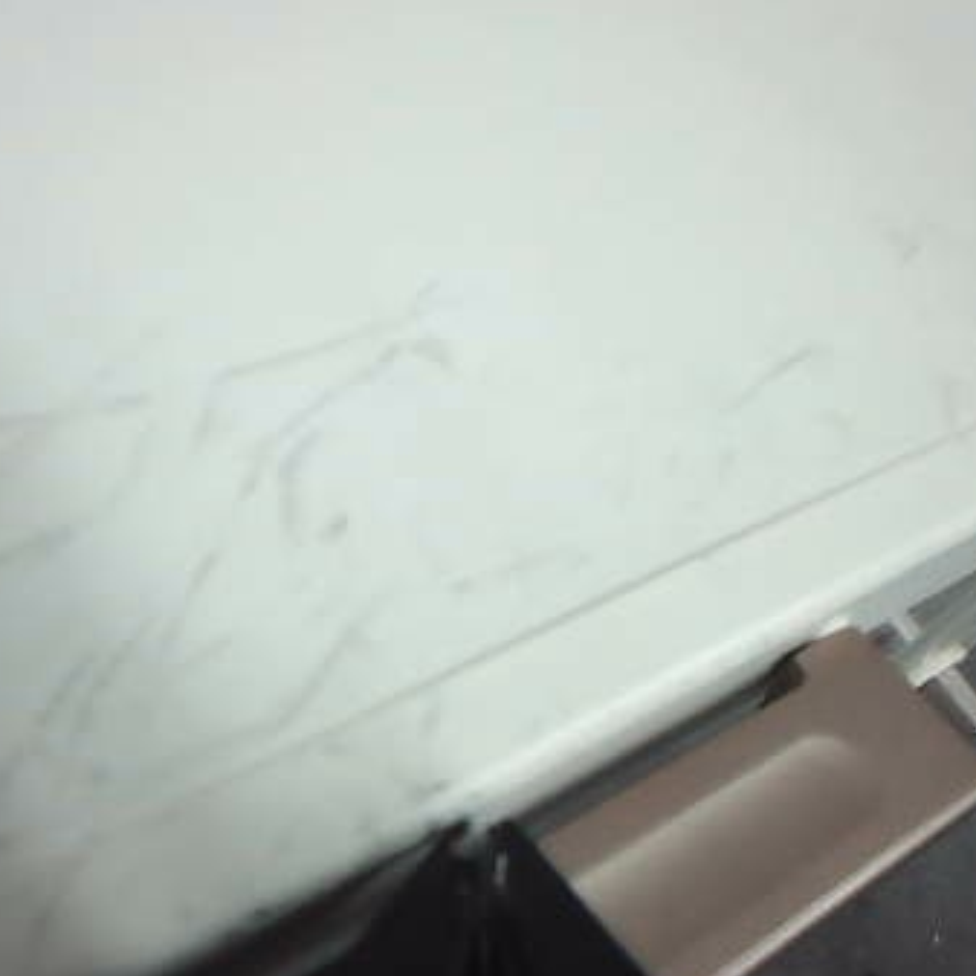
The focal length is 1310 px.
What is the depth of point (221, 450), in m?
0.14
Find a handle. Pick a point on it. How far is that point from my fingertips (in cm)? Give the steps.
Where the fingertips would meet: at (484, 814), depth ≈ 13.3 cm
Handle: at (783, 823), depth ≈ 15.0 cm
Ahead = object depth - fingertip depth = 15.0 - 13.3 = 1.7 cm
Right of the fingertips ≈ 3.4 cm
Down from the fingertips ≈ 0.4 cm
Straight-line distance = √(ahead² + right² + down²) = √(1.7² + 3.4² + 0.4²) = 3.8 cm
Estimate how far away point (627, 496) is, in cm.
15.5
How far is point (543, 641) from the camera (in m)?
0.14
